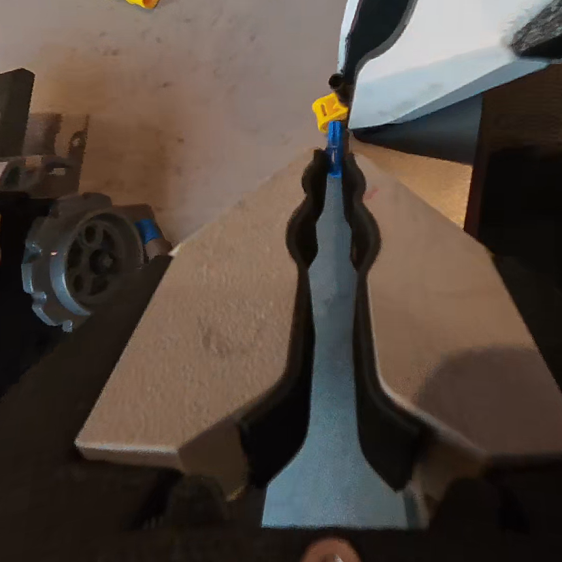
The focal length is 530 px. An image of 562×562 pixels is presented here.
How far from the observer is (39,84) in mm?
206

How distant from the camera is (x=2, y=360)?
165 millimetres

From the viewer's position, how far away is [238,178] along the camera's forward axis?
0.543ft

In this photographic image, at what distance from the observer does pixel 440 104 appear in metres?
0.12

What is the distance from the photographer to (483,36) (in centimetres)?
8.8

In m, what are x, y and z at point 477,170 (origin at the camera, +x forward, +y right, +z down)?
(0.136, 0.054, -0.031)

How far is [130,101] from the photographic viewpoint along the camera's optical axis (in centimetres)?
18.7

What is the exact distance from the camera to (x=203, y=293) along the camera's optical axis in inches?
3.55

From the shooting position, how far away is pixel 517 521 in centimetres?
6.1

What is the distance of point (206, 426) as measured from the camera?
7.2cm

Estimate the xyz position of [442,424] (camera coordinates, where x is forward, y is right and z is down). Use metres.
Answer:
(0.068, 0.021, 0.017)
